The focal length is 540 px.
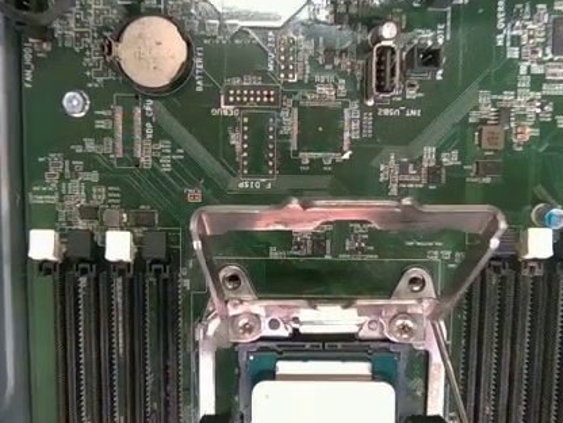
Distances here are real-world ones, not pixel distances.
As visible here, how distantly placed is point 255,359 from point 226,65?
0.292ft

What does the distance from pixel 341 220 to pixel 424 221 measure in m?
0.03

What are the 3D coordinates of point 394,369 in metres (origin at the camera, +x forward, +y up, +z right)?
(0.162, -0.048, 0.035)

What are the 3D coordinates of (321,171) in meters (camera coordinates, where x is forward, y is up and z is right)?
(0.164, 0.012, 0.012)

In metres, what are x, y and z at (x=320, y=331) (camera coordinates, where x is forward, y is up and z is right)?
(0.160, -0.036, 0.012)

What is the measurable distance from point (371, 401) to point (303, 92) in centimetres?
9.5

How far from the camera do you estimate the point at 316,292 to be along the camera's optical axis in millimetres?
166

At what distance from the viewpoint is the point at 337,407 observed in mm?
158

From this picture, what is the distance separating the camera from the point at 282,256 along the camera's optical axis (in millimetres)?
165

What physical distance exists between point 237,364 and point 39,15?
0.11 metres

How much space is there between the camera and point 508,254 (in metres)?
0.15

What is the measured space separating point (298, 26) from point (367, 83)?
1.07 inches

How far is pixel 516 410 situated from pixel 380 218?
7.4cm

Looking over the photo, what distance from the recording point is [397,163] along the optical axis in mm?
163

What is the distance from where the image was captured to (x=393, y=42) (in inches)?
5.80

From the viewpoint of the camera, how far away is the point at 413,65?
0.513 ft

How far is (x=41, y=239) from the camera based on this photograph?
147 millimetres

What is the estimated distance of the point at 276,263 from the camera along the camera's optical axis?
0.17 meters
